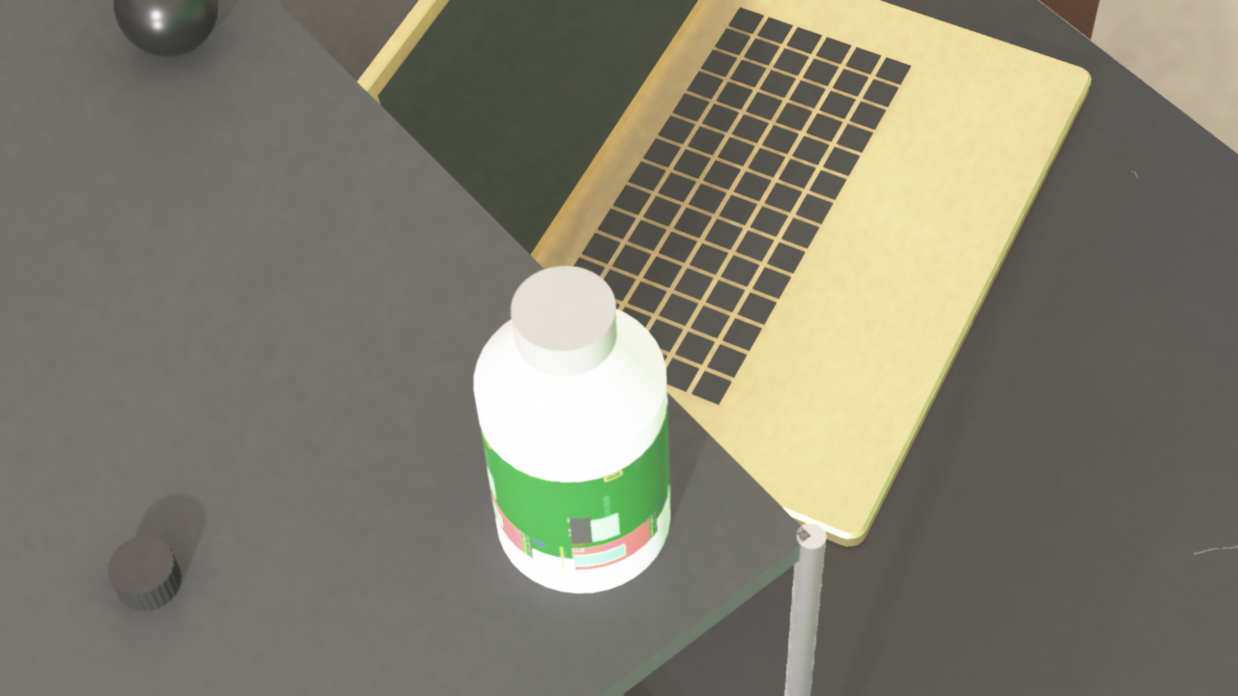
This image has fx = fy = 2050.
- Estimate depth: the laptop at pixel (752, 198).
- 1153 mm
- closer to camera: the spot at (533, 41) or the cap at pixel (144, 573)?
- The cap at pixel (144, 573)
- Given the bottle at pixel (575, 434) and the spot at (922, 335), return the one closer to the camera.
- The bottle at pixel (575, 434)
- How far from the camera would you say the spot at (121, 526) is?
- 686 mm
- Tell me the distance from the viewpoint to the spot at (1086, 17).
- 2326 mm
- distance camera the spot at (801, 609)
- 709 mm
